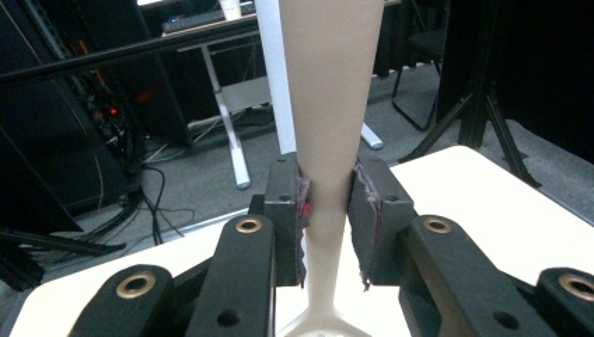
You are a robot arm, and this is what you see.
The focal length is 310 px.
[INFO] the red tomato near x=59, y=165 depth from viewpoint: not in this picture
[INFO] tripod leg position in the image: x=492, y=118
